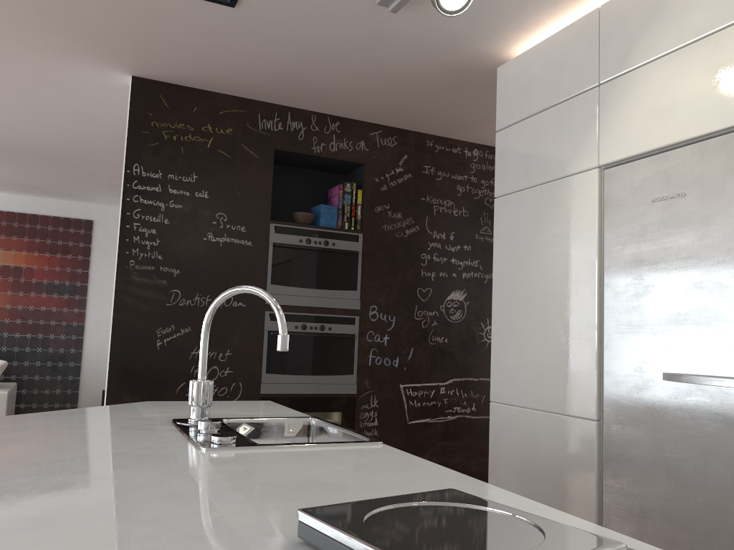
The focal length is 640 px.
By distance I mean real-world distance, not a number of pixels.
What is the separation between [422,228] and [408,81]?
3.44 feet

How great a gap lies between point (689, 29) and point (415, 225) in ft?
7.25

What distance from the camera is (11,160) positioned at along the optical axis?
17.2 ft

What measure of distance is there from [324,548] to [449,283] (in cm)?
343

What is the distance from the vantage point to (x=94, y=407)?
2.17 metres

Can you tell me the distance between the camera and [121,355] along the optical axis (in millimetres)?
3264

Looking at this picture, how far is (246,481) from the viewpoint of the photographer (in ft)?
3.73

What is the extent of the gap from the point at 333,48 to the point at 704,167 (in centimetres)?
173

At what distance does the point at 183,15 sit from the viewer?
2.72 metres

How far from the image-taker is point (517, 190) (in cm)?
275

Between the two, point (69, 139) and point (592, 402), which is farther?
point (69, 139)

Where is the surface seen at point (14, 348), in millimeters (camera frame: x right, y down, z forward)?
(-3627, 756, 6544)

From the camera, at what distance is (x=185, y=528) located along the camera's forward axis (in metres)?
0.88

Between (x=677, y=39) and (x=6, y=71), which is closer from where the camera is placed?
(x=677, y=39)

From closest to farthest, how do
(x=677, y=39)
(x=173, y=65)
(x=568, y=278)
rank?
(x=677, y=39), (x=568, y=278), (x=173, y=65)

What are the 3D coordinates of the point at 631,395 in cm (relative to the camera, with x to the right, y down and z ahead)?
(88, 40, 212)

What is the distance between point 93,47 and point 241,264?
51.5 inches

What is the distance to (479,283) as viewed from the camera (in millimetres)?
4227

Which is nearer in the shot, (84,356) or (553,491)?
(553,491)

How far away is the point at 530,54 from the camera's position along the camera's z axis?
273 cm

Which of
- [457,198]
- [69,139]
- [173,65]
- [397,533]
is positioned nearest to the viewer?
[397,533]

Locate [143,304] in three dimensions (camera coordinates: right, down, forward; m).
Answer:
(-1.17, 0.15, 3.33)

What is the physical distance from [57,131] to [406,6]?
2.96 m
